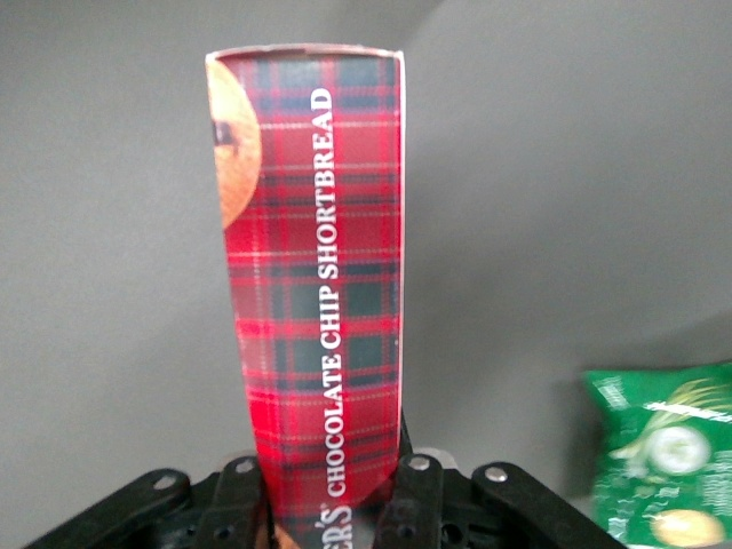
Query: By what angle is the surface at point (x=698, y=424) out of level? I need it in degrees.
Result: 27
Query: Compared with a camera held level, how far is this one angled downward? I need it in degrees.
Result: 80
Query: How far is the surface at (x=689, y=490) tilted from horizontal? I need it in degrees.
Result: 19
